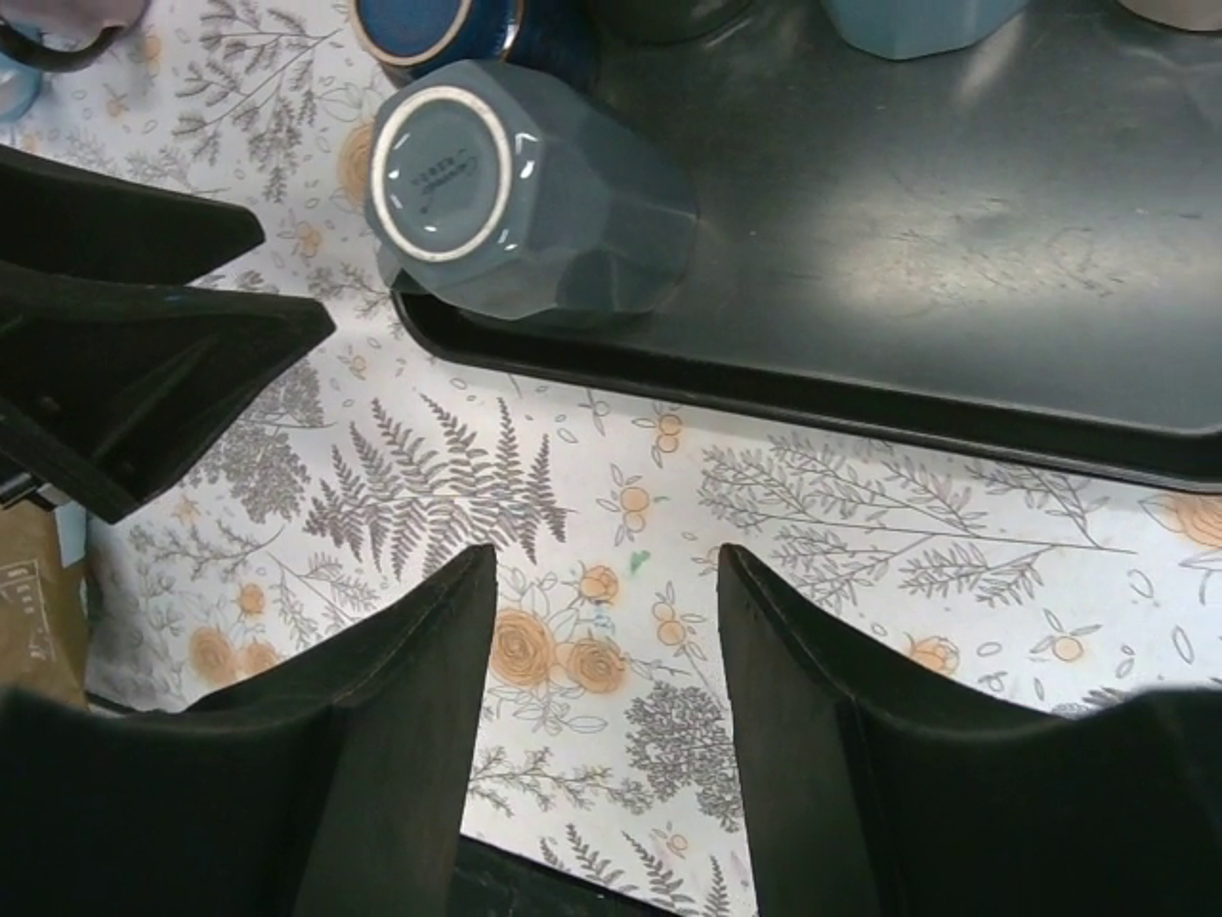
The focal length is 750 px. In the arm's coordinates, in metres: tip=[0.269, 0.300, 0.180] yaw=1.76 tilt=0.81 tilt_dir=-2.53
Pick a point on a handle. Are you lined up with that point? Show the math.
Handle: at (52, 65)
Where the gripper would land, going straight down: (775, 457)
Error right in the image ≈ -0.329 m
Error up in the image ≈ 0.175 m
Image right, in the arm's axes = (cos(yaw), sin(yaw)) = (cos(1.76), sin(1.76)) = (-0.188, 0.982)
Image up, in the arm's axes = (-sin(yaw), cos(yaw)) = (-0.982, -0.188)
Move = error right × image right + error up × image up = -0.329 × (-0.188, 0.982) + 0.175 × (-0.982, -0.188) = (-0.110, -0.356) m
Goal = tip + move = (0.269, 0.300) + (-0.110, -0.356) = (0.159, -0.056) m
Length of the move = √((-0.110)² + (-0.356)²) = 0.373 m
Lined up (within 0.02 m)? 0.373 ≥ 0.02, so no
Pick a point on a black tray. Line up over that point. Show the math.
Black tray: at (961, 249)
Where the gripper would land, going straight down: (775, 457)
Error right in the image ≈ 0.064 m
Error up in the image ≈ 0.076 m
Image right, in the arm's axes = (cos(yaw), sin(yaw)) = (cos(1.76), sin(1.76)) = (-0.188, 0.982)
Image up, in the arm's axes = (-sin(yaw), cos(yaw)) = (-0.982, -0.188)
Move = error right × image right + error up × image up = 0.064 × (-0.188, 0.982) + 0.076 × (-0.982, -0.188) = (-0.087, 0.049) m
Goal = tip + move = (0.269, 0.300) + (-0.087, 0.049) = (0.182, 0.349) m
Length of the move = √((-0.087)² + 0.049²) = 0.100 m
Lined up before moving (within 0.02 m)? 0.100 ≥ 0.02, so no
